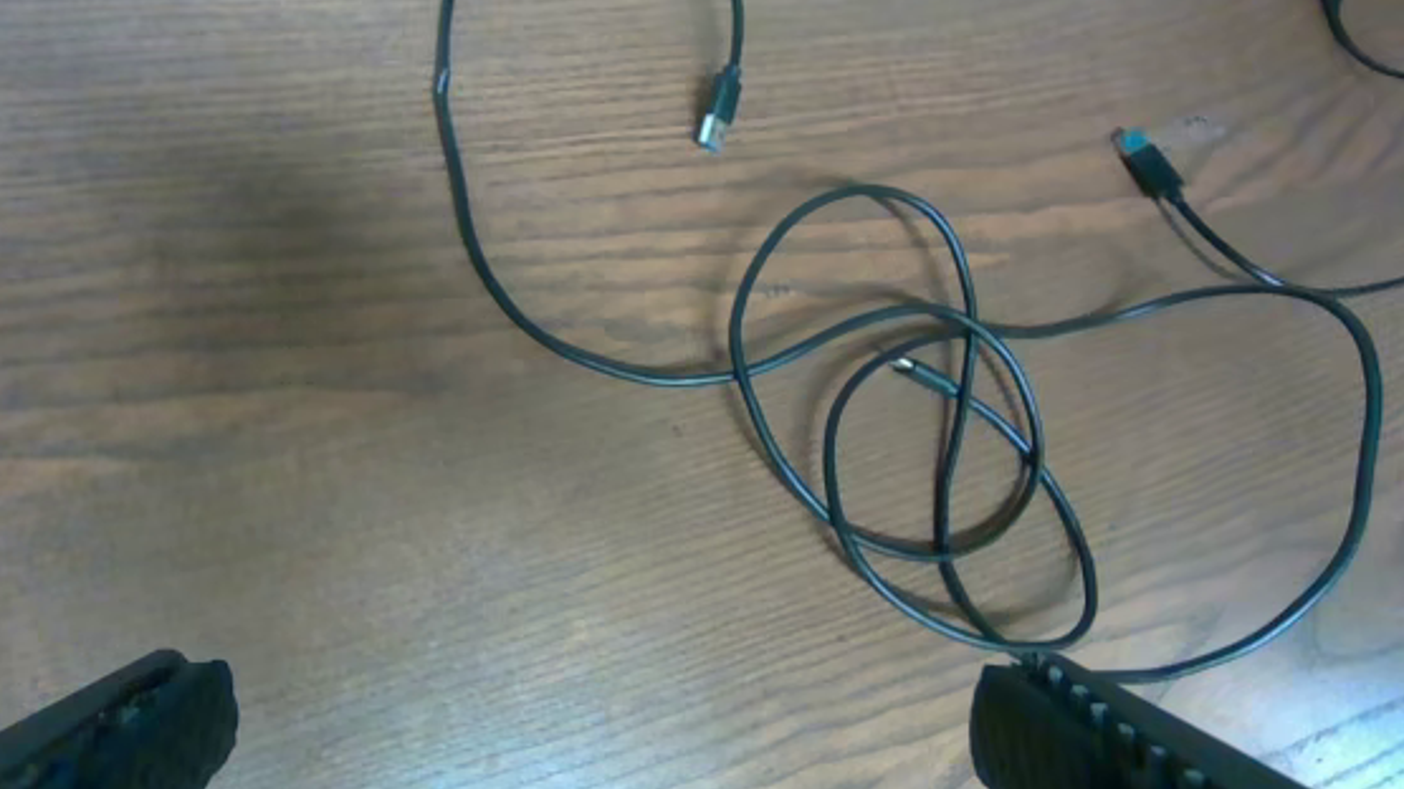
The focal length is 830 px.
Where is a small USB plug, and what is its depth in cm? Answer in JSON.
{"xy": [1152, 170], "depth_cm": 42.3}
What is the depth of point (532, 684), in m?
0.277
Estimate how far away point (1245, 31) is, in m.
0.484
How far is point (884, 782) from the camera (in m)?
0.301
